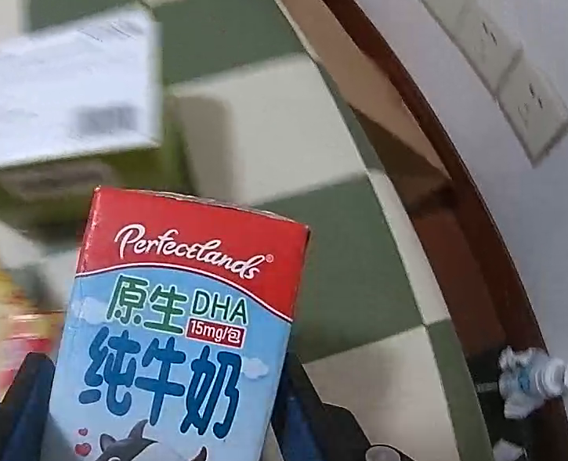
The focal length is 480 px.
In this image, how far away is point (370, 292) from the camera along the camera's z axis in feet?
0.69

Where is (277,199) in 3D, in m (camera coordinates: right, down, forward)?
(-0.003, -0.014, 0.224)

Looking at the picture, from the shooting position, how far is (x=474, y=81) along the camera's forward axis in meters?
0.57

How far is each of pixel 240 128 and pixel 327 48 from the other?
1.244ft

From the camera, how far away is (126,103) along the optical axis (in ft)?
0.56

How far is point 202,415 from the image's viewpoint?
8.9cm

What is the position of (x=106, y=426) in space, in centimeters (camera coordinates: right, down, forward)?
(-3.4, 3.9, 8.5)

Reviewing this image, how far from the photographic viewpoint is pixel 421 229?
707 millimetres

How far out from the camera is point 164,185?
0.620 ft

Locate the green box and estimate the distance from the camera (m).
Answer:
[62, 109], 0.168 m

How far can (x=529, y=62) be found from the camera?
1.497 feet

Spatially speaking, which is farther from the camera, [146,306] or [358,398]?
[358,398]

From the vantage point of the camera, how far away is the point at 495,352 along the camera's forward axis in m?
0.63

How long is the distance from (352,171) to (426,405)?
11.2 centimetres

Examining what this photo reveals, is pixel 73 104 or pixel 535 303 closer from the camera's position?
pixel 73 104

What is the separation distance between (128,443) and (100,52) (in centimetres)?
15.6

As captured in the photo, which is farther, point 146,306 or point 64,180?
point 64,180

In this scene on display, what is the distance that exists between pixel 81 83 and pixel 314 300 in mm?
132
